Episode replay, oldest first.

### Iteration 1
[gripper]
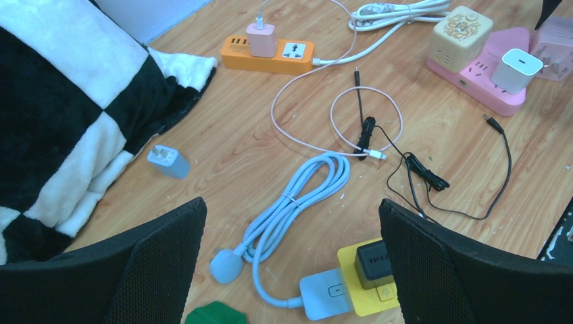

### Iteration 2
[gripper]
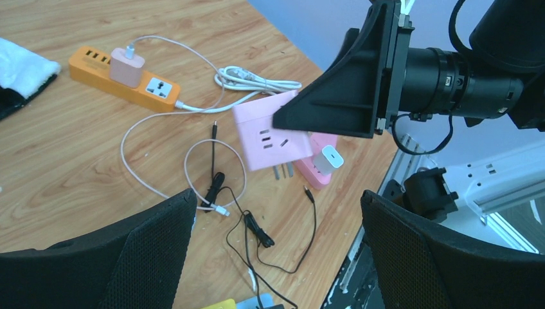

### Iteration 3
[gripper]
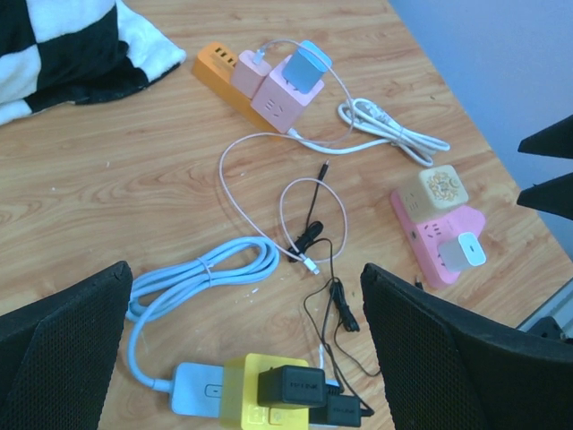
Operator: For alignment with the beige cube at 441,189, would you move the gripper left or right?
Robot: right
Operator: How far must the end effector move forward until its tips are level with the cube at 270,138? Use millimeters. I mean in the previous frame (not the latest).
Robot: 81
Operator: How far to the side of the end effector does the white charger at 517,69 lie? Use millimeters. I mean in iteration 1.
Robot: right: 276
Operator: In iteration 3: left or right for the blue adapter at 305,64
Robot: right
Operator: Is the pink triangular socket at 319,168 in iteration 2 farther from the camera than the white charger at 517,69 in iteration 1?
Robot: Yes.
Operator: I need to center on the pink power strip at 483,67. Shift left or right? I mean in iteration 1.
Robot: right
